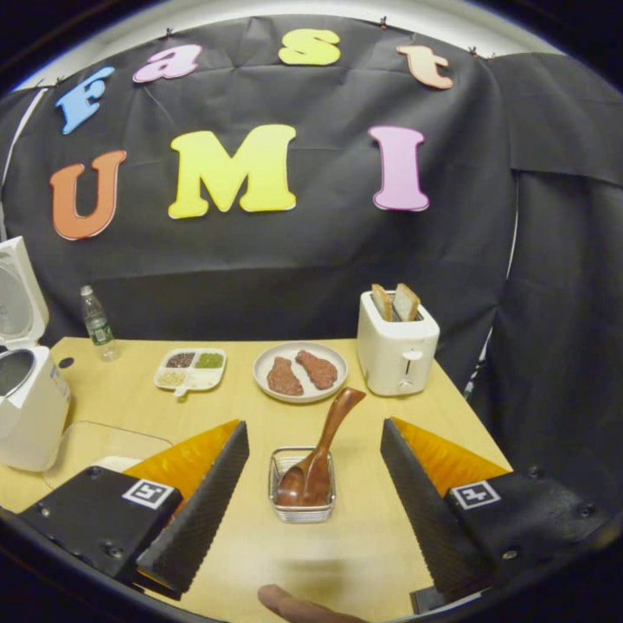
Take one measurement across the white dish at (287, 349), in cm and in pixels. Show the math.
Physical size ≈ 20.5 cm
Edges: (253, 372), (347, 372)
Size in the image = 347 - 253 = 94 px
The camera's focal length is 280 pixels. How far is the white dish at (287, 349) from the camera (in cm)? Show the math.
Depth = focal length × physical size / size in the image = 280 × 20.5 / 94 = 61.1 cm
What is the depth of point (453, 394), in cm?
50.5
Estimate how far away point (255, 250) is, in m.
0.740
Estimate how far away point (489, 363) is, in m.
0.930
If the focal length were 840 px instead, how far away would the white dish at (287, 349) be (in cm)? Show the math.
Depth = focal length × physical size / size in the image = 840 × 20.5 / 94 = 183.2 cm
